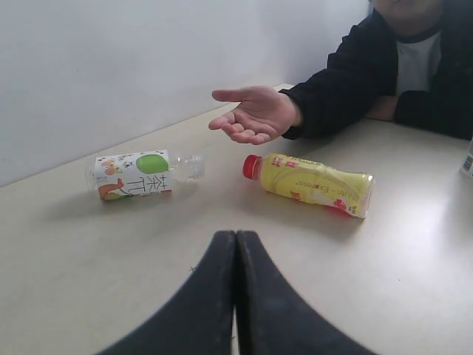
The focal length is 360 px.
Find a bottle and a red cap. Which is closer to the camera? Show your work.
Bottle: at (307, 181), depth ≈ 53.7 cm
Red cap: at (250, 163), depth ≈ 59.7 cm
Compare the depths: 53.7 < 59.7
Closer to the camera: bottle
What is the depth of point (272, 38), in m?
1.010
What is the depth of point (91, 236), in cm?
51.5
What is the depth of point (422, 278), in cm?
42.6
